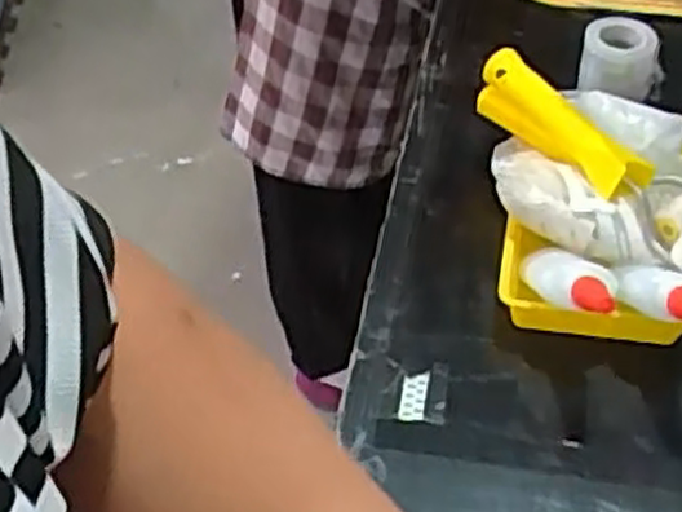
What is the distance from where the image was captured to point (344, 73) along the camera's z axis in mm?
1091

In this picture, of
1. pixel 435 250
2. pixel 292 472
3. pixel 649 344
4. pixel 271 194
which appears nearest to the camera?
pixel 292 472

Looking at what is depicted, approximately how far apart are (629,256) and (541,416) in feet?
0.364

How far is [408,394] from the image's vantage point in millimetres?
578

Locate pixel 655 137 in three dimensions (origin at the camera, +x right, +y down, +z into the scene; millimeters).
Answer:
(199, -74, 623)

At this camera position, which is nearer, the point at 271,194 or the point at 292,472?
the point at 292,472

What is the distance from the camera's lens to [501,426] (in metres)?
0.564

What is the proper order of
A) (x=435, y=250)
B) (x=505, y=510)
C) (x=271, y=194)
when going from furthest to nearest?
(x=271, y=194) > (x=435, y=250) > (x=505, y=510)

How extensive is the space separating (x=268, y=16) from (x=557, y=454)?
647 mm

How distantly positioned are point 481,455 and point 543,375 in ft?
0.235

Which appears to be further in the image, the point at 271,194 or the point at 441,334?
the point at 271,194

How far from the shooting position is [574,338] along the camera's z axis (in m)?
0.605

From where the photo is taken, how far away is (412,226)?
0.690 metres

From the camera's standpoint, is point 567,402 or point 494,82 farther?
point 494,82

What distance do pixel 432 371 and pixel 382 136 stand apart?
0.614m

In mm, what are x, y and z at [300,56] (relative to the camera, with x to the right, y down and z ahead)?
(-42, -210, 1067)

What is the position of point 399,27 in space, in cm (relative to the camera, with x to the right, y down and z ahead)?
(6.2, -23.7, 104.8)

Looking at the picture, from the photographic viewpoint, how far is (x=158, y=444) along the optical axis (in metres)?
0.365

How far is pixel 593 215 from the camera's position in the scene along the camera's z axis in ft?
1.941

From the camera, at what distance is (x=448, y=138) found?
0.738 meters

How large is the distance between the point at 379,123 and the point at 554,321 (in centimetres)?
59.0

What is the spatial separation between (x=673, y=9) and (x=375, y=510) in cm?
60.7

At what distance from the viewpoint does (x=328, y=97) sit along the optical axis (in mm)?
1109
